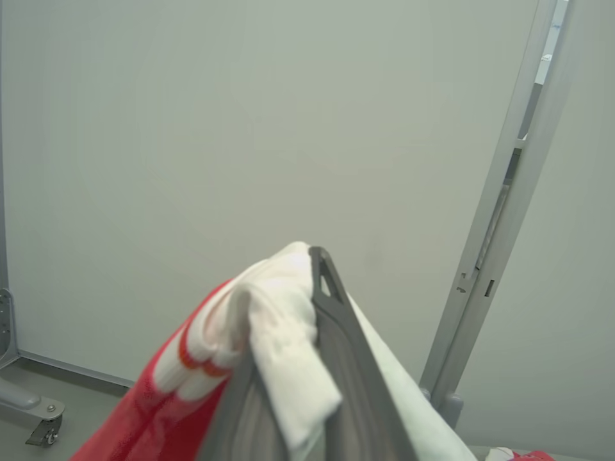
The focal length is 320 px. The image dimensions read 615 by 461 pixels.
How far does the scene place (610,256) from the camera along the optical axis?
521mm

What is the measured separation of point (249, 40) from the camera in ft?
1.57

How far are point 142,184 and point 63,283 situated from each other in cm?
29.1

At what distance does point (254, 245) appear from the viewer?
0.57 meters

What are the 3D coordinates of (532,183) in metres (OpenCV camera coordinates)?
(0.361, -0.076, 0.505)

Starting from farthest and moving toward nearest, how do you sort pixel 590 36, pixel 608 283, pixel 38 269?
1. pixel 38 269
2. pixel 608 283
3. pixel 590 36

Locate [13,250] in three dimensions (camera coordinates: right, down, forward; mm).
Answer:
(-609, 41, 607)

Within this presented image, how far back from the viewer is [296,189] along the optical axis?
0.54m

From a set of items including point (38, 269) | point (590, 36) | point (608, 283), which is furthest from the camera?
point (38, 269)

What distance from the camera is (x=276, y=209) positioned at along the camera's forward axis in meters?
0.55

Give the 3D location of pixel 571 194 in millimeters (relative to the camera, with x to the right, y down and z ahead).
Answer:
(426, -58, 505)

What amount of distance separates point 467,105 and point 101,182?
645 mm

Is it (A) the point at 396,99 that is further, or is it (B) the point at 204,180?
(B) the point at 204,180

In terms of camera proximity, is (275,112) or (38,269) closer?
(275,112)

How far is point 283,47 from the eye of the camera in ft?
1.57

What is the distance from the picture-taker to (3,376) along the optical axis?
64.0 centimetres

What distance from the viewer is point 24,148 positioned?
55.2cm

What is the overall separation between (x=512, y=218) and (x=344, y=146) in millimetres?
304

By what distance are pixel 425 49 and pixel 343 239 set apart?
1.057 feet

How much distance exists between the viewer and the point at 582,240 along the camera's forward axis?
1.708 ft

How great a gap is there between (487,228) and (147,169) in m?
0.61

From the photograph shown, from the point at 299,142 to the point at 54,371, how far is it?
2.556 feet

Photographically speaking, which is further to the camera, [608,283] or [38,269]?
[38,269]
